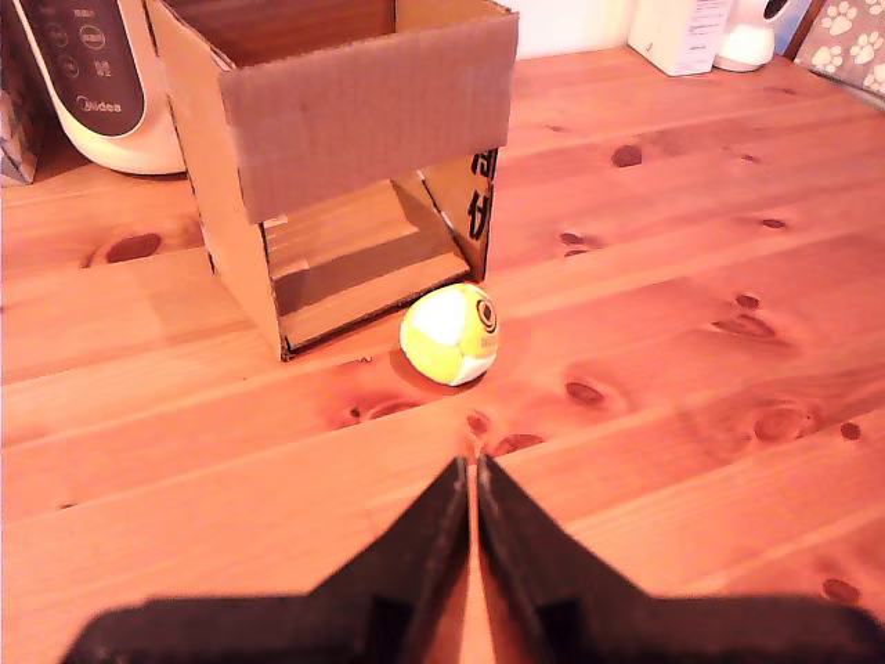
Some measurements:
### the footbag at pixel <450, 334>, width
Round it. Don't use digits.
six centimetres

### How far into the scene is the footbag at pixel <450, 334>, counting from the camera? Round it. Don't use digits.
thirty-four centimetres

### How far is it from the tower at pixel <333, 154> over to the footbag at pixel <450, 334>? Round it. Don't use digits.
eleven centimetres

